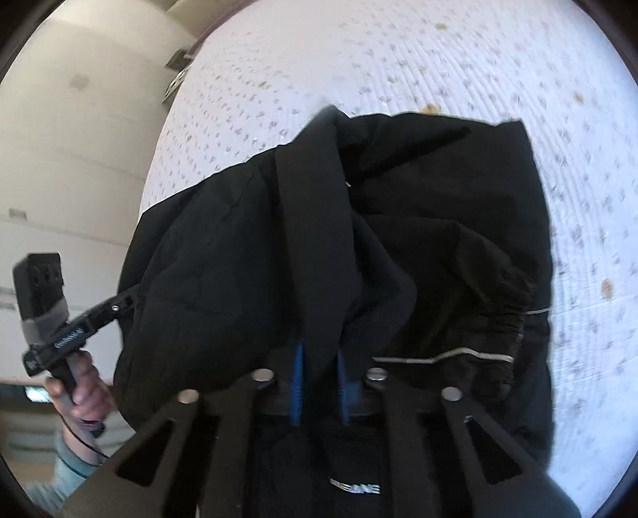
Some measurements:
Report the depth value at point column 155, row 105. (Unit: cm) From the viewpoint of this photo, point column 155, row 105 is 113.0 cm away.
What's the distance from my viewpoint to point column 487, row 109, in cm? The camera sees point column 487, row 109 at a depth of 17.5 cm.
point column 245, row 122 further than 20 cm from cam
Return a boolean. true
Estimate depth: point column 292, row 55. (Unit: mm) The z-distance from the camera to point column 292, row 55 is 358 mm.
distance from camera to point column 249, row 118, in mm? The z-distance from the camera to point column 249, row 118 is 364 mm.
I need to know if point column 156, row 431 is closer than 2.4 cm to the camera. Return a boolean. false
